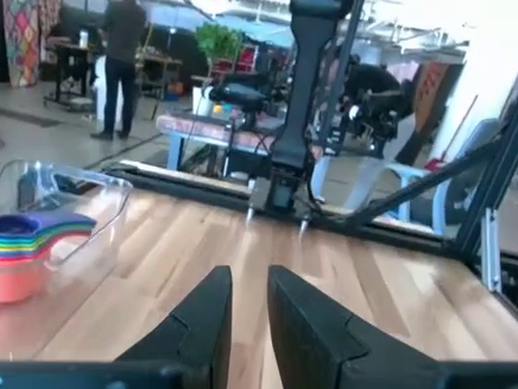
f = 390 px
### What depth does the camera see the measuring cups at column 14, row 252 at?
0.374 meters

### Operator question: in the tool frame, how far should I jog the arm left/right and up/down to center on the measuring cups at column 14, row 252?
left: 0.209 meters / down: 0.104 meters

